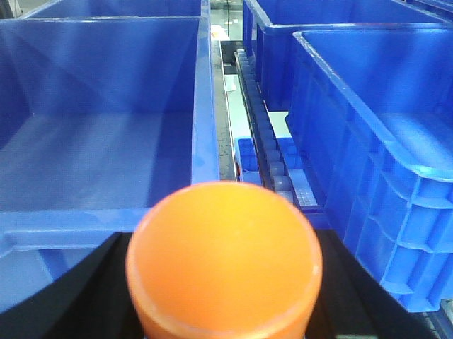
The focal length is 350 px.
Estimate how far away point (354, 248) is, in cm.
34.8
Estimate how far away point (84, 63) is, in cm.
58.0
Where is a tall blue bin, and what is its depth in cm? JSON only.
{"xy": [107, 127], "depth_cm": 59.5}
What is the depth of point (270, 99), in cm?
64.7
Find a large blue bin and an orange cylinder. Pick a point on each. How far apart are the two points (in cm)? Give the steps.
Large blue bin: pixel (370, 121), depth ≈ 29.9 cm
Orange cylinder: pixel (224, 261), depth ≈ 7.7 cm
Offset in the image plane ≈ 13.8 cm
Depth offset = 29.9 - 7.7 = 22.2 cm
Distance = √(offset in the image plane² + depth offset²) = √(13.8² + 22.2²) = 26.1 cm
